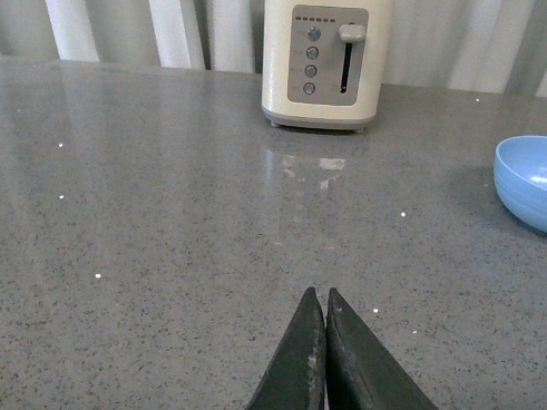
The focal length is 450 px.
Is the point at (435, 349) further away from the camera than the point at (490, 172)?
No.
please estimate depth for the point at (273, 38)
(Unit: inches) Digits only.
20.2
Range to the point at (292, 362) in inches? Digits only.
2.9
